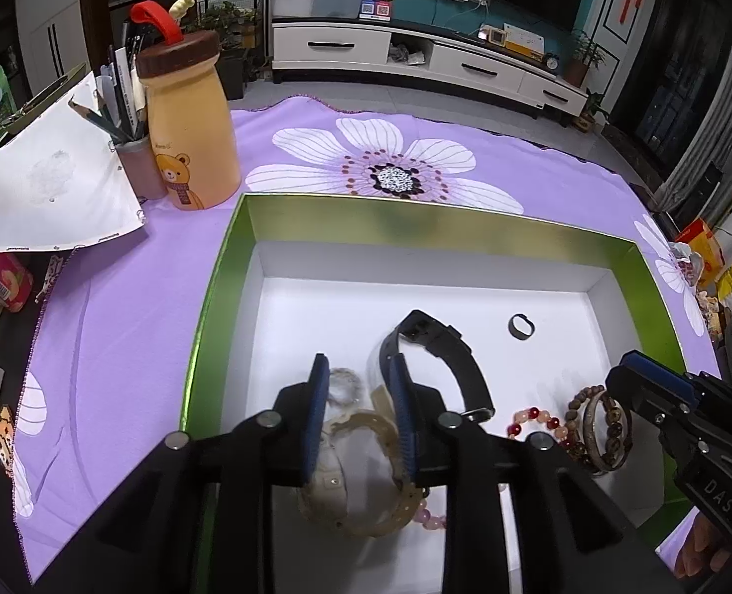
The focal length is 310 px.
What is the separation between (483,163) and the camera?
30.8 centimetres

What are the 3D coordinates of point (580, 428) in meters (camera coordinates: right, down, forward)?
(0.147, 0.091, 0.157)

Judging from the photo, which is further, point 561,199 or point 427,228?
point 561,199

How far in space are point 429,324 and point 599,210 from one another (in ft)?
1.115

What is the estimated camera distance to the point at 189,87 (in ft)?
0.463

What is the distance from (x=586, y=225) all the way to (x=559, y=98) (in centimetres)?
193.9

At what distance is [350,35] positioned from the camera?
1.099 metres

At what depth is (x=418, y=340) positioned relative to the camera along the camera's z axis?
0.176 metres

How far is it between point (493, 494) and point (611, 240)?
20.0 cm

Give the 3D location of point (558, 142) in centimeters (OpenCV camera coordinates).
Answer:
(119.8, -93.3, 143.4)

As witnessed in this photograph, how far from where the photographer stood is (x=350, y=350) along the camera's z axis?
0.573 ft

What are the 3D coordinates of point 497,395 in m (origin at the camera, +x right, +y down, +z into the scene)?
(0.082, 0.062, 0.171)

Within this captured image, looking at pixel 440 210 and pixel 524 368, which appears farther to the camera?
pixel 524 368

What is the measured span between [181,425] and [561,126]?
2.522m

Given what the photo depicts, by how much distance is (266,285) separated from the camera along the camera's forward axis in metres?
0.188

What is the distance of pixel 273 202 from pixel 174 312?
0.103 m

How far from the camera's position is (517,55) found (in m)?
1.235

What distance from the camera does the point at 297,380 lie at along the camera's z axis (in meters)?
0.162

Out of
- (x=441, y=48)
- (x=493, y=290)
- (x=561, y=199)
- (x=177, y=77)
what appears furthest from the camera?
(x=441, y=48)

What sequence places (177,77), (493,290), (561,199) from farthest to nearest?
(561,199), (493,290), (177,77)

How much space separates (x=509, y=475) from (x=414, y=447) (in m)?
0.029

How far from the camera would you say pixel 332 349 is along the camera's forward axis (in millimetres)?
174

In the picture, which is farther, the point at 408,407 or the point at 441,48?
the point at 441,48
